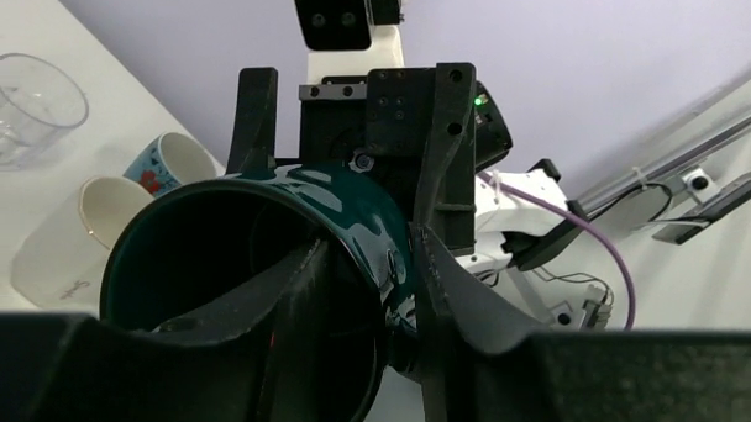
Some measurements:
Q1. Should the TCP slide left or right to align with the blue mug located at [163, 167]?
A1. left

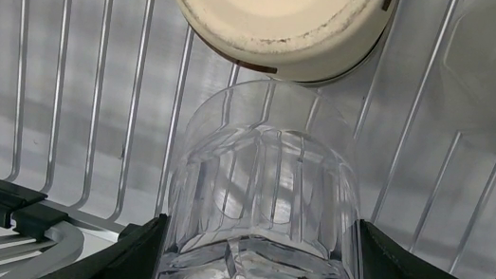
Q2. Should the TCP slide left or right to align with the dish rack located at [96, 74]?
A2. left

